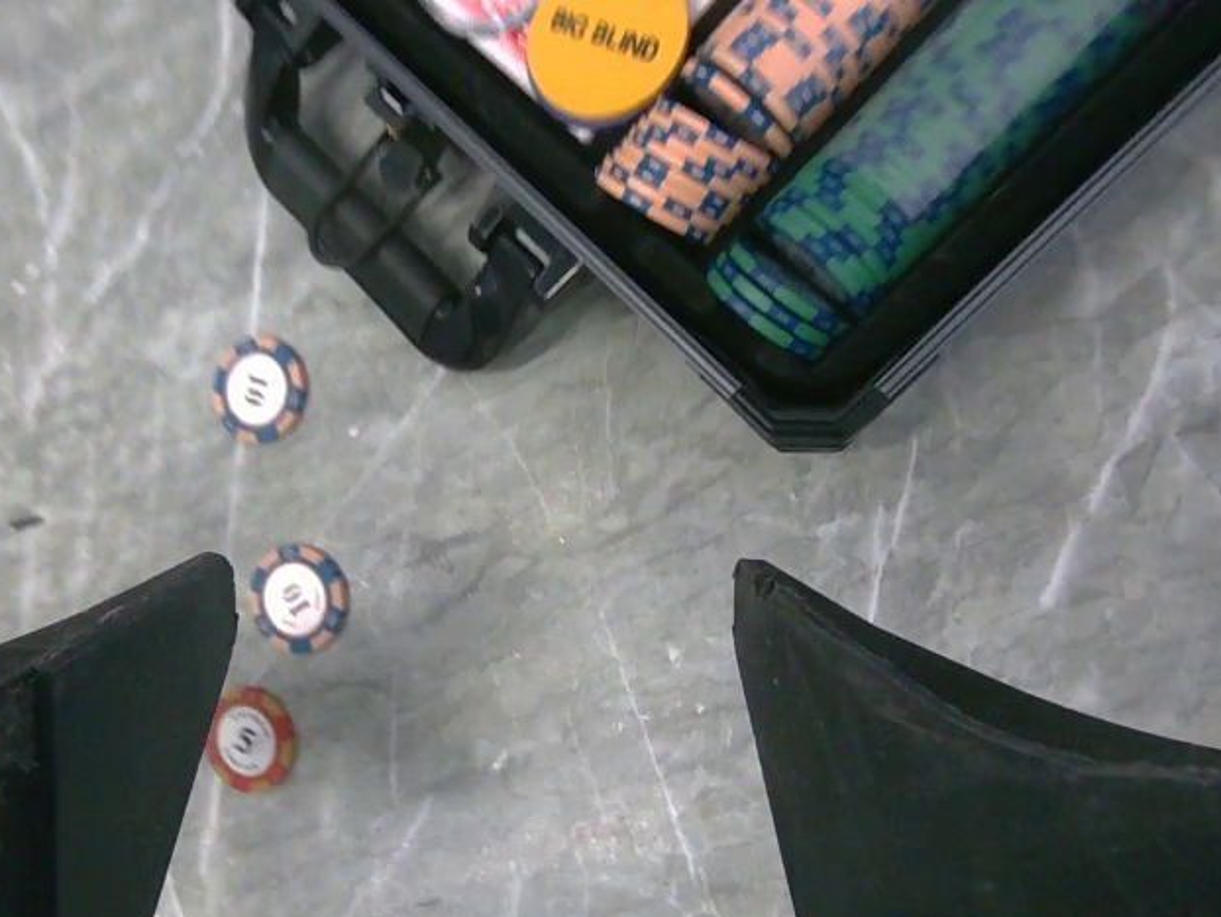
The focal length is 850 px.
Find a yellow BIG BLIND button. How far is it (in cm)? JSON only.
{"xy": [609, 48], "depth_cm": 24.4}
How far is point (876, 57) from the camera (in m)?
0.222
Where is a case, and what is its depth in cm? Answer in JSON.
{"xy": [497, 295], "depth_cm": 25.7}
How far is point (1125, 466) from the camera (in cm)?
23.0
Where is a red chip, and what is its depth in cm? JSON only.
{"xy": [252, 739], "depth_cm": 32.2}
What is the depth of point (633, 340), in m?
0.277
